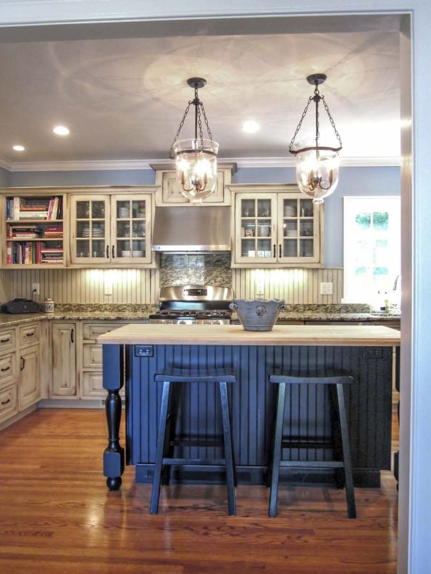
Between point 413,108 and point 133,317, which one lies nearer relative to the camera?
point 413,108

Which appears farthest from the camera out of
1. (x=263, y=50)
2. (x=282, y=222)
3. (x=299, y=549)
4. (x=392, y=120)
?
(x=282, y=222)

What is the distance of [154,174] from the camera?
491 centimetres

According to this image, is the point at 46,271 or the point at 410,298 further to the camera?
the point at 46,271

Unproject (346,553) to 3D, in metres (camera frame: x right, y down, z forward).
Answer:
(0.59, 1.19, 1.96)

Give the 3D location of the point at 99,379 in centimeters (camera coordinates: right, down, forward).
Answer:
(-115, 92, 434)

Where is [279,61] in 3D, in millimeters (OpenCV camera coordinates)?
(386, -1354, 2635)

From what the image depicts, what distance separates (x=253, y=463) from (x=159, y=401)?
0.68m

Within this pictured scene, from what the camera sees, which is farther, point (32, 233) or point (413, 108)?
point (32, 233)

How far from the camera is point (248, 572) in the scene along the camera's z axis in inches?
72.0

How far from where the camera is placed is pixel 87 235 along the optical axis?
467 cm

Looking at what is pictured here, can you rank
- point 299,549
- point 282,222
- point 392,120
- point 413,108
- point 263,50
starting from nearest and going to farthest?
point 413,108 < point 299,549 < point 263,50 < point 392,120 < point 282,222

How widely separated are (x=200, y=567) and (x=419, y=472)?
1.10 meters

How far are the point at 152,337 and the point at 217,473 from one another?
96cm

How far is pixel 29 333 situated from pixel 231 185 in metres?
2.44

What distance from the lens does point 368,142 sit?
13.9ft

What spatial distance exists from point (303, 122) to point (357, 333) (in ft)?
6.52

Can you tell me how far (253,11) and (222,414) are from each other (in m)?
1.87

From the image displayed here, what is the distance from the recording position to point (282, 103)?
3.28m

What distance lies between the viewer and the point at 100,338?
95.6 inches

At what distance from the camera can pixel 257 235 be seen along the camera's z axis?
15.0 feet

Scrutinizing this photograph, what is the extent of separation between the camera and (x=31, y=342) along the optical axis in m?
4.12

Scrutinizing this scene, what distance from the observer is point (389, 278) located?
4810 mm
